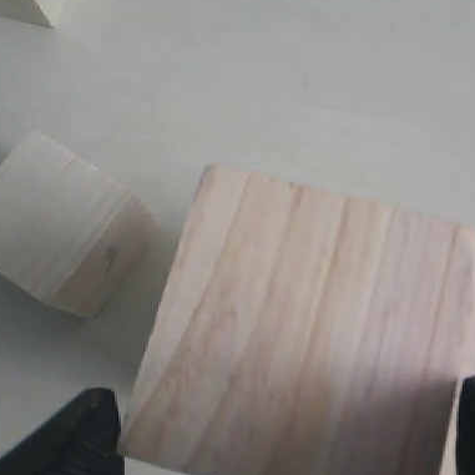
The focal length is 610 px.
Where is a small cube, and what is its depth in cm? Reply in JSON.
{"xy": [49, 222], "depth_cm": 22.2}
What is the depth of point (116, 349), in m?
0.261
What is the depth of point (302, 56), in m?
0.287
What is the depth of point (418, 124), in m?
0.279
